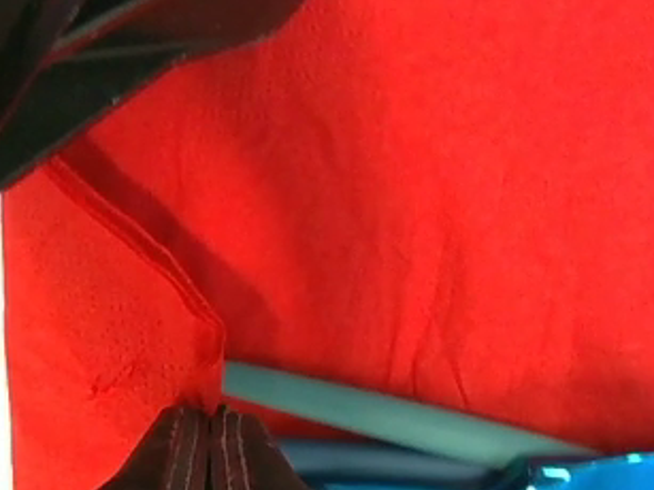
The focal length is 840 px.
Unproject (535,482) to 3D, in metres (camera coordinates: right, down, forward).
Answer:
(0.041, 0.047, 0.173)

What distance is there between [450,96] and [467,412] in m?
0.066

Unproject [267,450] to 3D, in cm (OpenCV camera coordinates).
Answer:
(-0.7, 2.2, 9.2)

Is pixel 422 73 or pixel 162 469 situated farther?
pixel 422 73

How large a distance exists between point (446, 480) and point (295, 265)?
5.5 cm

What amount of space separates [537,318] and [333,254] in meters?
0.044

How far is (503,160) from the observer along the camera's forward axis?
0.168 m

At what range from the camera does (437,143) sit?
0.166m

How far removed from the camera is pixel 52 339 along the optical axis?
0.168m

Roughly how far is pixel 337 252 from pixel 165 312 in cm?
3.7

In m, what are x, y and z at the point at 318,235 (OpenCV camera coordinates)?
(-0.002, -0.002, 0.172)

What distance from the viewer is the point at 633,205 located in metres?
0.173

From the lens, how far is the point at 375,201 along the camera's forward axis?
0.170 m

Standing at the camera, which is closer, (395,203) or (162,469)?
(162,469)

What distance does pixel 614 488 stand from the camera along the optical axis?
17.5 centimetres

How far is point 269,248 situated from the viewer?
17.2 centimetres

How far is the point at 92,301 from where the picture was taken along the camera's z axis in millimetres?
167

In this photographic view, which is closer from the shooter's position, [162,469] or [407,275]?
[162,469]

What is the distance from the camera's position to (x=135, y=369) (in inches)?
6.60

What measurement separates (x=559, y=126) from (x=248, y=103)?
0.060 m

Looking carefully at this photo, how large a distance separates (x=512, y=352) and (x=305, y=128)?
6.3 cm
